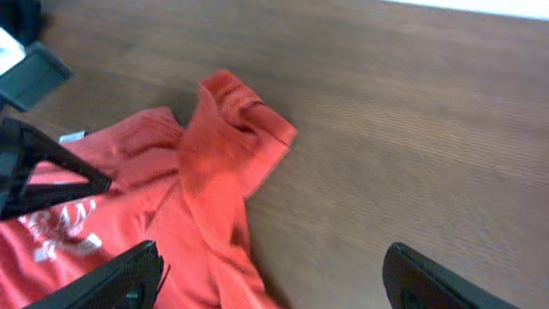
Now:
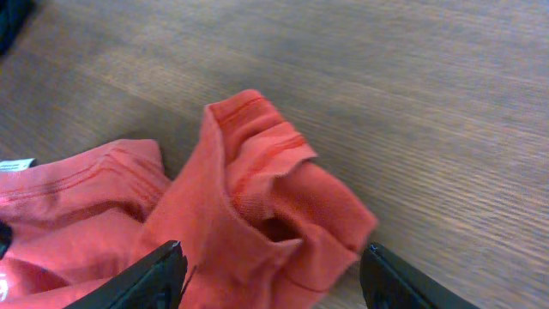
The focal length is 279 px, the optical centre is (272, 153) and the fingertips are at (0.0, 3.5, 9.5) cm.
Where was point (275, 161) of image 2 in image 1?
[240, 103]
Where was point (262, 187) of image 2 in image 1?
[235, 113]
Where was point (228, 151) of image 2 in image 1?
[216, 101]
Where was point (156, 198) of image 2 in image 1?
[179, 136]
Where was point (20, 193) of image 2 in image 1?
[86, 151]
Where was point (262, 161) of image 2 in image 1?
[234, 103]
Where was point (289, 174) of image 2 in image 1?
[248, 108]
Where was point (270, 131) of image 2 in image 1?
[237, 90]
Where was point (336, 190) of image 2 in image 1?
[273, 115]
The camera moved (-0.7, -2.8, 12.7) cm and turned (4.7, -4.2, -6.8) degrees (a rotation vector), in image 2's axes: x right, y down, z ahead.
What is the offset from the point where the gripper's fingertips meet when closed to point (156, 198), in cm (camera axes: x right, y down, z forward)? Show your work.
Same point in image 1: (179, 136)
Lens distortion: small
With the camera's turn undone = (179, 136) rotated by (-4.7, 4.2, 6.8) degrees = (203, 150)
Disparity in y = 150 - 198 = -48 px
Pixels from centre = 150 - 153 = -3 px
Depth = (focal length × move down - pixels from centre × move ahead) / disparity = (279 × (-2.8) - (-3) × 12.7) / (-48) = (-781.2 - (-38.1)) / (-48) = -743.1 / (-48) = 15.5 cm
Right of the camera = (x - centre x) × depth / focal length = (156 - 272) × 15.5 / 279 = -6.4 cm
Down from the camera = (y - centre y) × depth / focal length = (198 - 153) × 15.5 / 279 = 2.5 cm
Offset = (right, down, depth) - fingertips = (-6.4, 2.5, 15.5) - (0.0, 3.5, 9.5) = (-6.4, -1.0, 6.0) cm
Between the fingers? no
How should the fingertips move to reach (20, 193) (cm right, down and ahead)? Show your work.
Same point in image 1: (86, 151)
Lens distortion: small
With the camera's turn undone = (86, 151) rotated by (-4.7, 4.2, 6.8) degrees = (114, 154)
Disparity in x = 114 - 20 = 94 px
Pixels from centre = 114 - 272 = -158 px
Depth = (focal length × move right - pixels from centre × move ahead) / disparity = (279 × (-0.7) - (-158) × 12.7) / 94 = (-195.3 - (-2006.6)) / 94 = 1811.3 / 94 = 19.3 cm
Right of the camera ≈ -17.6 cm
Down from the camera ≈ 2.8 cm
Offset = (right, down, depth) - fingertips = (-17.6, 2.8, 19.3) - (0.0, 3.5, 9.5) = (-17.6, -0.7, 9.8) cm
Between the fingers? no
